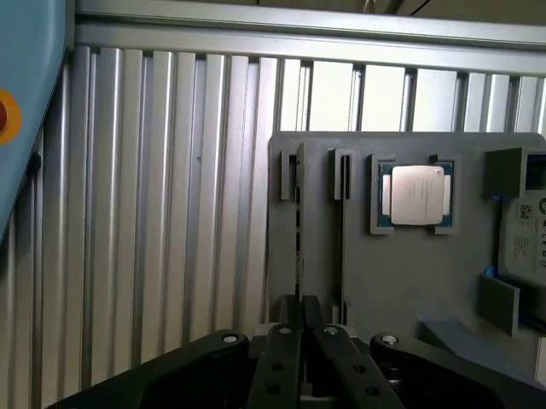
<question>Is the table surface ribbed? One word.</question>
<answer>Yes</answer>
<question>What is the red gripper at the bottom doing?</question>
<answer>The gripper at the bottom is black, not red, and it is reaching into view without visibly holding anything.</answer>
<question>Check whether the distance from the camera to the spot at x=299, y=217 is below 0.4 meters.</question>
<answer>Yes.</answer>
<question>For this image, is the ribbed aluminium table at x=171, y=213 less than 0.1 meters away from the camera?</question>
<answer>No.</answer>
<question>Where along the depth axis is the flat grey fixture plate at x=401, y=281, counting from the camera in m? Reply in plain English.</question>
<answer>The estimated depth of the flat grey fixture plate at x=401, y=281 from the camera is 0.255 meters.</answer>
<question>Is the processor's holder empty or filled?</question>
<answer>The processor's holder is filled, with the chip sitting in it.</answer>
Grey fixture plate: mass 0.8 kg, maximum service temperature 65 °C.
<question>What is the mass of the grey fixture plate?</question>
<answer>The grey fixture plate has a mass of 0.8 kg.</answer>
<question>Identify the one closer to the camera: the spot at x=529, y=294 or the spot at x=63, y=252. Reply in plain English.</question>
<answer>Between the spot at x=529, y=294 and the spot at x=63, y=252, the one that comes first in depth is the spot at x=529, y=294.</answer>
